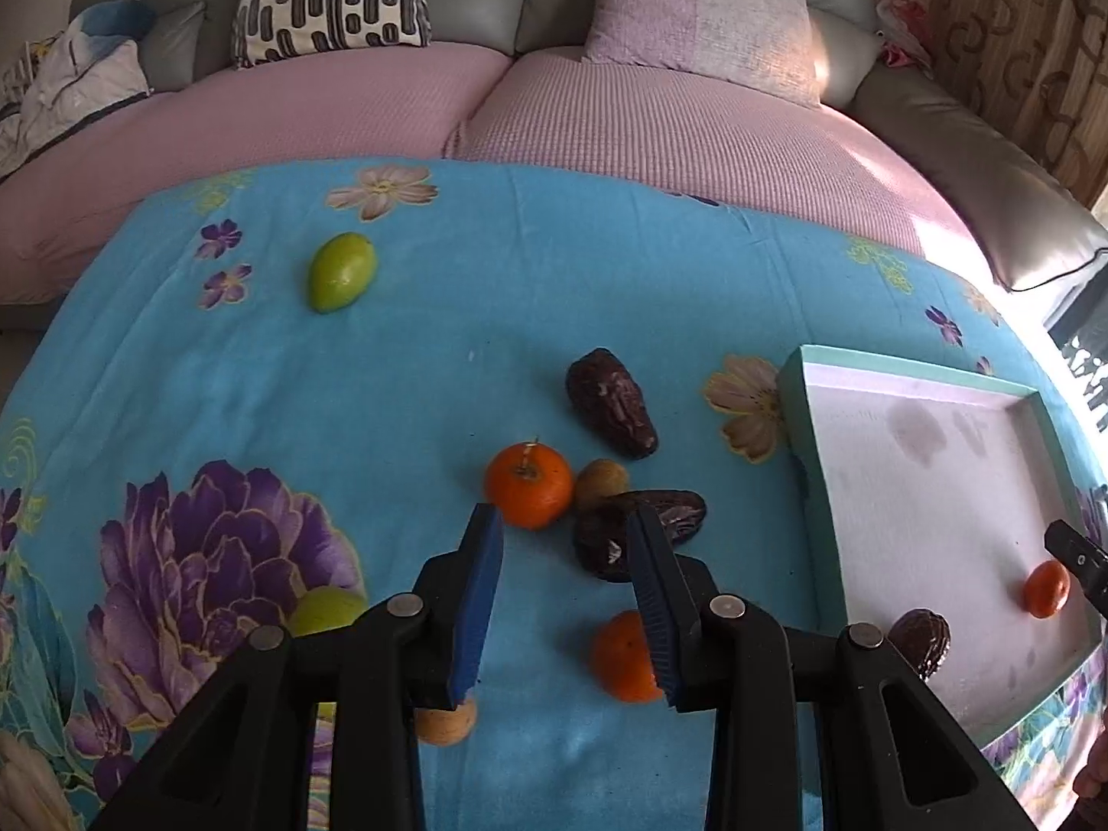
**Question:** Splitting the image with a vertical line between the big green fruit at pixel (346, 263) and the small brown fruit at pixel (605, 477), is the small brown fruit at pixel (605, 477) in the left or right part?
[a] right
[b] left
**Answer:** a

**Question:** If I poke the right side of the big green fruit at pixel (346, 263), as seen in the image, does it move closer to the wrinkled dark fruit at pixel (600, 387)?
[a] no
[b] yes
**Answer:** a

**Question:** Starting at the middle of the photo, does the path to the blue floral cloth at pixel (206, 449) head towards or away from the right border?
[a] away from
[b] towards
**Answer:** a

**Question:** Suppose the picture is drawn on a screen starting at its top row. Which shows up first, the small brown fruit at pixel (605, 477) or the big green fruit at pixel (346, 263)?
[a] the small brown fruit
[b] the big green fruit
**Answer:** b

